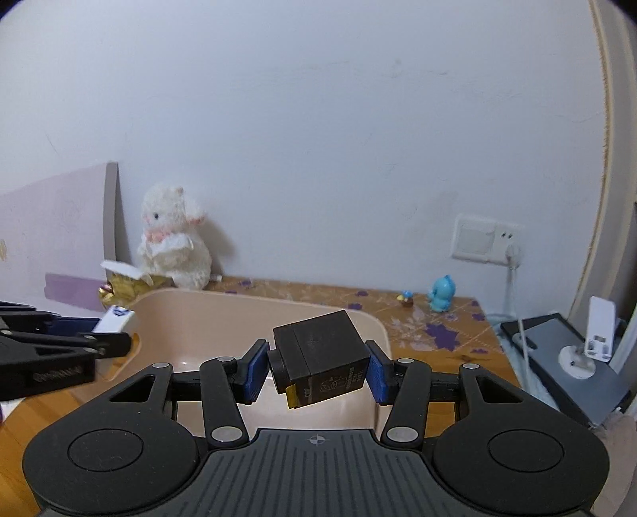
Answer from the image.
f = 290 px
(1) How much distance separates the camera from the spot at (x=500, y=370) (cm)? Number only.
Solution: 38.0
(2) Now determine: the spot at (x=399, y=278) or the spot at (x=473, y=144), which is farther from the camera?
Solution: spot at (x=399, y=278)
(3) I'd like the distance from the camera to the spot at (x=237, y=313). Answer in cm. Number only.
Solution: 34.3
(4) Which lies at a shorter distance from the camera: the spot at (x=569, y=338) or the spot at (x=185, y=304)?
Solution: spot at (x=185, y=304)
